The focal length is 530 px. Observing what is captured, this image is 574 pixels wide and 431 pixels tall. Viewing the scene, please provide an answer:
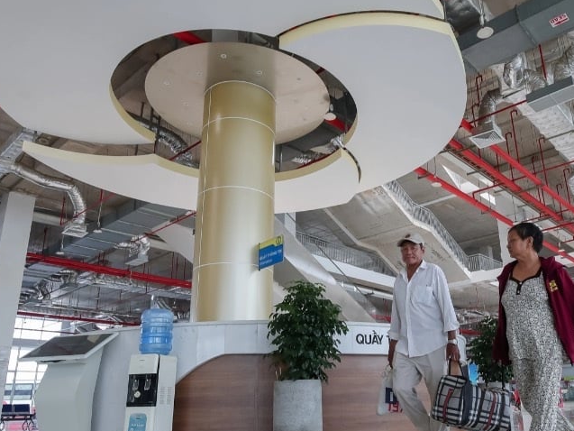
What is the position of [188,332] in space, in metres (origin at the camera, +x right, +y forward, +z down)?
(-0.93, 5.22, 1.13)

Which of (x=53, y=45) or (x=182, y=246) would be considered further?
(x=182, y=246)

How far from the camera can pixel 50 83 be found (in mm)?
6915

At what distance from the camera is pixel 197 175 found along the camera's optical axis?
9.00m

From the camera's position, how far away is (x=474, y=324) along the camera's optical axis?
26.7 m

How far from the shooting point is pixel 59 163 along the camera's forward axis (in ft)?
28.1

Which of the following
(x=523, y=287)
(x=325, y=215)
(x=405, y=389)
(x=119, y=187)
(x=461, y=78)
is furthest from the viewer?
(x=325, y=215)

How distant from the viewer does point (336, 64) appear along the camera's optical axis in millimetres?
5992

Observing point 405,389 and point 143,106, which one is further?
point 143,106

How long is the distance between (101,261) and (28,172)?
9.57 metres

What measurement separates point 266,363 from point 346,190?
16.7 feet

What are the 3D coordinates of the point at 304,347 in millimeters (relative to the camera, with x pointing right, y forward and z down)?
(163, 4593, 1159)

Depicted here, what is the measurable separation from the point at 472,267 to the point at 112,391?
19966 millimetres

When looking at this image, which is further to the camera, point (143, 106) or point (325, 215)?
point (325, 215)

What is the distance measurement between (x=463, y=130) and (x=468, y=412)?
751 cm

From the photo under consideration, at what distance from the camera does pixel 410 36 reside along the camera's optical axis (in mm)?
5308

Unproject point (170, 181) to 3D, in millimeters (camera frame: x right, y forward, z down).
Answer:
(-1882, 9127, -548)

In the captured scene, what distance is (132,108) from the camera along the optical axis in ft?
35.9

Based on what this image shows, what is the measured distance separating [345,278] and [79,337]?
37.7 feet

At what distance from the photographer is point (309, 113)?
8.66 metres

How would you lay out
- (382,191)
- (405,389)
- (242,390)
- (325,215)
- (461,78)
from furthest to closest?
(325,215)
(382,191)
(461,78)
(242,390)
(405,389)

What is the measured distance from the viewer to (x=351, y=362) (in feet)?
17.3

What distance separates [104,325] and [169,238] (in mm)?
14325
